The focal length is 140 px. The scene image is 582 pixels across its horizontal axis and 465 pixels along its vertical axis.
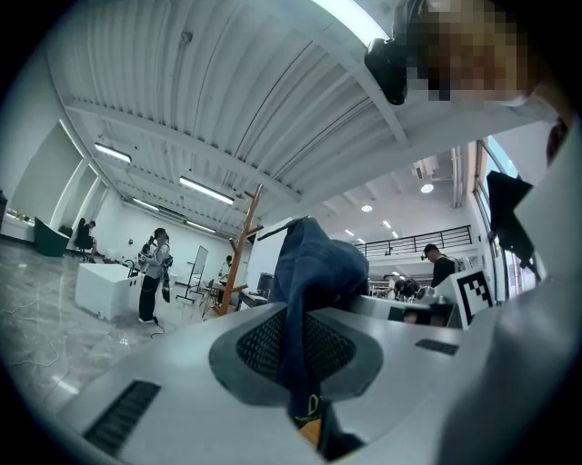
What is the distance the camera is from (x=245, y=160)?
2.08 meters

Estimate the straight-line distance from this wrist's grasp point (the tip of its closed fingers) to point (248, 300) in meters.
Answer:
2.65

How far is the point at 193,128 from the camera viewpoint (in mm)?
1497

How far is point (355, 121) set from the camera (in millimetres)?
1221

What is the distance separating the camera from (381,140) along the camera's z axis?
1347 millimetres

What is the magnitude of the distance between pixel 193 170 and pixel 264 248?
2682 millimetres

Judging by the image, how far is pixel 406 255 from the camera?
5.68 m

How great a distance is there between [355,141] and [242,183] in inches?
85.92

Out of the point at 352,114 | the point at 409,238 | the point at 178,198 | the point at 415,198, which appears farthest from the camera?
the point at 409,238

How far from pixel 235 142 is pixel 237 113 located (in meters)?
0.47

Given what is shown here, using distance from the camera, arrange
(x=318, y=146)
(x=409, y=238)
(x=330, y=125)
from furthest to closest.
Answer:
1. (x=409, y=238)
2. (x=318, y=146)
3. (x=330, y=125)

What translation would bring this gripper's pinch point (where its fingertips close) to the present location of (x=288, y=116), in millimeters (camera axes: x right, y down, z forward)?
(-32, -1432, 1223)

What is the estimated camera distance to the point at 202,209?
14.040ft

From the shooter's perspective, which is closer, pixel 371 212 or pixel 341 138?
pixel 341 138

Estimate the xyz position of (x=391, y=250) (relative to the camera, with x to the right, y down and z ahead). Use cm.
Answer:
(551.5, 92.9, 652.9)

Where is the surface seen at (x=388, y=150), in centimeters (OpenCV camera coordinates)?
(123.0, -104.7, 135.6)

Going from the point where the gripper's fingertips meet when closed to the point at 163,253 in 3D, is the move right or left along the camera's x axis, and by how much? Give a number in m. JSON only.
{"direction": "left", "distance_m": 1.988}

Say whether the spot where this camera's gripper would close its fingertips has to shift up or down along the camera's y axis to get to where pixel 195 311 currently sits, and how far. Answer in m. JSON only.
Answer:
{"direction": "down", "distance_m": 2.058}

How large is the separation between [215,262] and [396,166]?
22.830ft

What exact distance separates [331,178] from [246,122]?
4.870 feet

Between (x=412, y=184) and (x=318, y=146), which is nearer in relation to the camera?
(x=318, y=146)

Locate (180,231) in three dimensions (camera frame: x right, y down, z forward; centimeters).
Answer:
(-482.3, -9.7, 507.9)

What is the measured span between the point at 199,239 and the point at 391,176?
8188 millimetres

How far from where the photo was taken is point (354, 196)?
541.9 cm

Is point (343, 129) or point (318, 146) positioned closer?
point (343, 129)

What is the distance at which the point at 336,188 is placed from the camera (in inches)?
79.80

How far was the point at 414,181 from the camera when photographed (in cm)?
398.0
